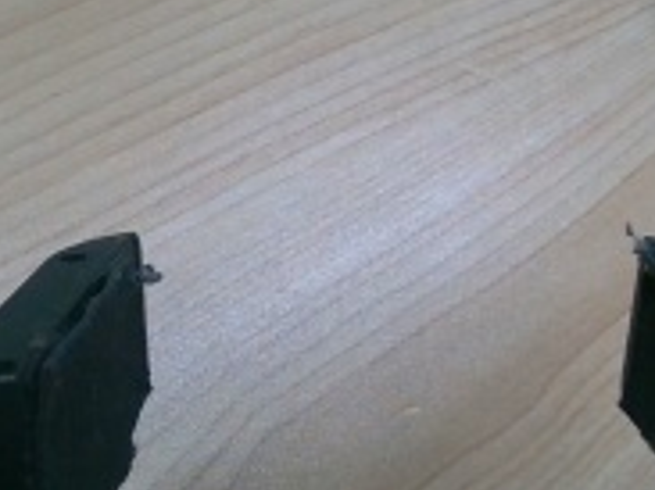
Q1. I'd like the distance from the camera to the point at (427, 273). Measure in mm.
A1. 147 millimetres

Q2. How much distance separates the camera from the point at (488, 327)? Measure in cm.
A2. 14.2 centimetres

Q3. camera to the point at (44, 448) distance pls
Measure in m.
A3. 0.069 metres

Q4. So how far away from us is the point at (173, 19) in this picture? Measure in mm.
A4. 177 millimetres

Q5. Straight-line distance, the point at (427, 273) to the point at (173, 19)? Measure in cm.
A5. 8.4 centimetres

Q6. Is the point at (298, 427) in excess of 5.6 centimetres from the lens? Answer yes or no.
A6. yes

